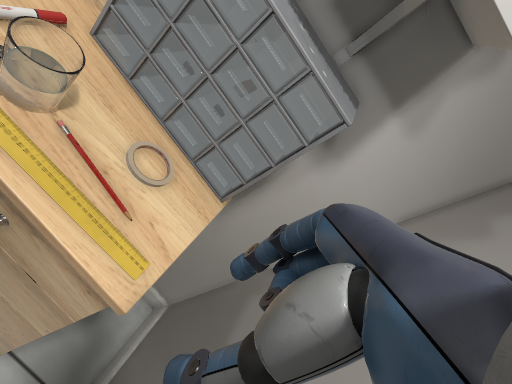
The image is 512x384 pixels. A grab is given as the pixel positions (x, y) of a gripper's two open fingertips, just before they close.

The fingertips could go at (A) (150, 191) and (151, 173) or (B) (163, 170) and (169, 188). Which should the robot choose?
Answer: A

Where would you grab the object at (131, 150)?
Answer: [[159, 172], [173, 187]]

